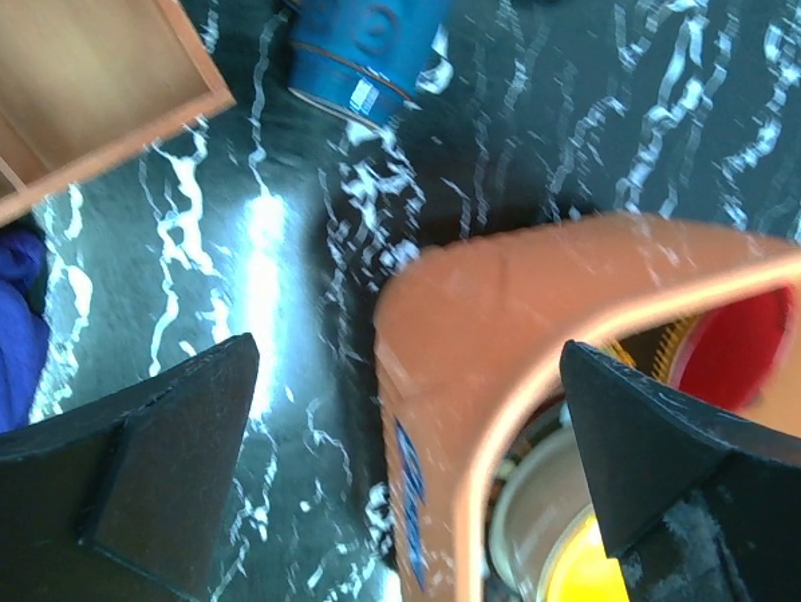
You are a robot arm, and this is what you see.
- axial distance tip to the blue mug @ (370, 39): 14.5 centimeters.
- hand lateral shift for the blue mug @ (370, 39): Left: 2.0 centimeters.
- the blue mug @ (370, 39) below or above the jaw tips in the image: Above.
